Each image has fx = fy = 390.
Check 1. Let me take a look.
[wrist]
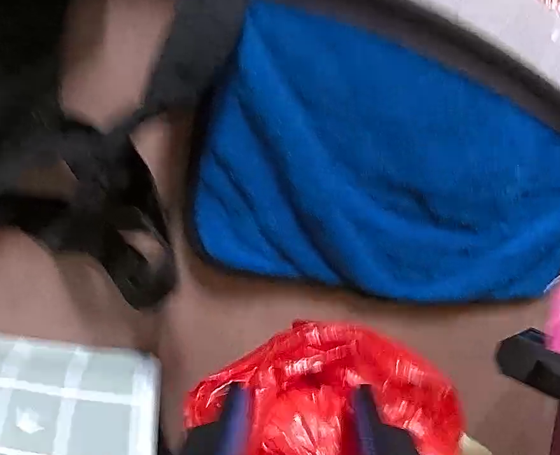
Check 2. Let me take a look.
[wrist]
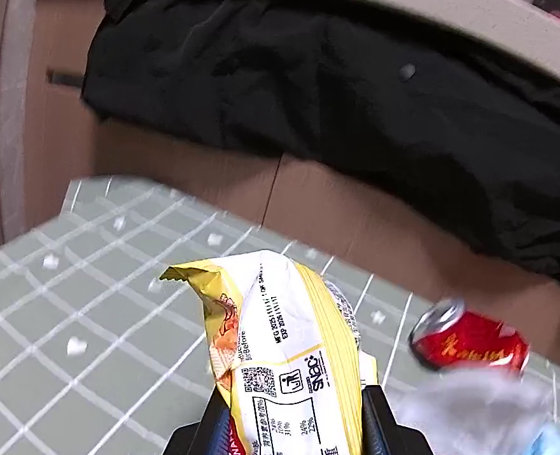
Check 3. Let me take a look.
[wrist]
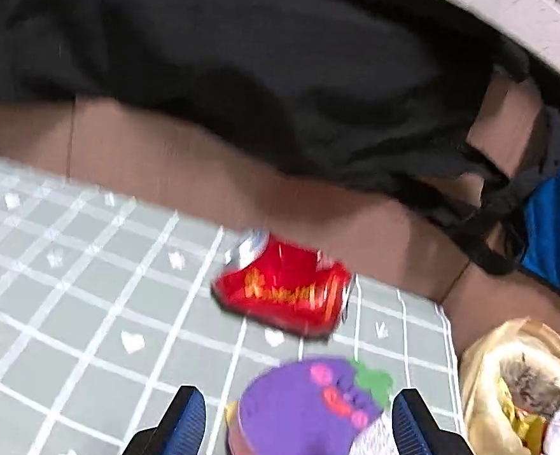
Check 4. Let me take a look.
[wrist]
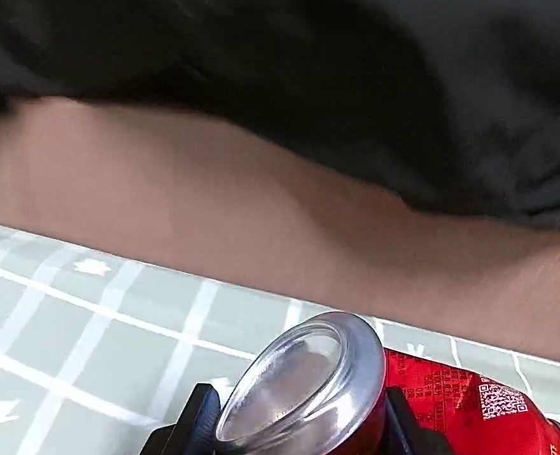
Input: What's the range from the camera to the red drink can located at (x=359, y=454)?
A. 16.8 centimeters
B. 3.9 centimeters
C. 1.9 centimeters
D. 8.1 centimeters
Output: D.
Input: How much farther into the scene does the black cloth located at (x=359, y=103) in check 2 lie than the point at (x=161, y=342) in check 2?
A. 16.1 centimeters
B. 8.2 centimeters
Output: B.
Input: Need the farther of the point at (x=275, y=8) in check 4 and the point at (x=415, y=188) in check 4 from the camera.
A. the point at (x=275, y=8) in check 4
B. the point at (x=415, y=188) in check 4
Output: B.
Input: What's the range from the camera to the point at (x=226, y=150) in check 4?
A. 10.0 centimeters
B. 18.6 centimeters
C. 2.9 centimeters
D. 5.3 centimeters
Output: B.
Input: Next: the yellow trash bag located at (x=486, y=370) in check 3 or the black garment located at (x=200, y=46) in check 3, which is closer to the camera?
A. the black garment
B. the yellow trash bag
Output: A.
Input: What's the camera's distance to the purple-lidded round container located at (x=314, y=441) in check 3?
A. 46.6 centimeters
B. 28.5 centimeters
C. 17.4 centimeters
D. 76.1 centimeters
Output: C.
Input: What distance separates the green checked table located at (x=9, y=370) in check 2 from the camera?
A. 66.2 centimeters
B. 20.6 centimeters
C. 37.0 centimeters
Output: B.
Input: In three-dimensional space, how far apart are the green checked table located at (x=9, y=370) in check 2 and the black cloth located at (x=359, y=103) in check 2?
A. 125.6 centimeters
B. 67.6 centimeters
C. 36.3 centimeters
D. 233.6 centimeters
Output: C.
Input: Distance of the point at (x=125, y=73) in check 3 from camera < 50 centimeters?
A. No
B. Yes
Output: B.
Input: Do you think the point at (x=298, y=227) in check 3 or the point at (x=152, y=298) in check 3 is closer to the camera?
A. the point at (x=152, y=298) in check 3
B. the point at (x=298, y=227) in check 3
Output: A.
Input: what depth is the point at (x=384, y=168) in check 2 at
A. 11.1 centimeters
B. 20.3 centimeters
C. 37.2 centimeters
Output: C.
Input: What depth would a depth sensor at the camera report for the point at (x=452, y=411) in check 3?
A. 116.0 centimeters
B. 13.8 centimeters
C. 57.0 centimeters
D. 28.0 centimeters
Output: D.
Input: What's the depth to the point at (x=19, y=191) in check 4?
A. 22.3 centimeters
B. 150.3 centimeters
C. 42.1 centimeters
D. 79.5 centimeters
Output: A.
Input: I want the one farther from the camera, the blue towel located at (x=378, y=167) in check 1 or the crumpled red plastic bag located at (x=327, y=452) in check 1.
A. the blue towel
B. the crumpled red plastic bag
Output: A.
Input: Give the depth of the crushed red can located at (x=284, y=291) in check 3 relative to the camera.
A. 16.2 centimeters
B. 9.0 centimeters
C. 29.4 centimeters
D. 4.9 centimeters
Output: C.
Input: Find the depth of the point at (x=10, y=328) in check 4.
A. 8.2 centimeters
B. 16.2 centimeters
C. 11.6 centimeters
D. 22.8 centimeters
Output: B.
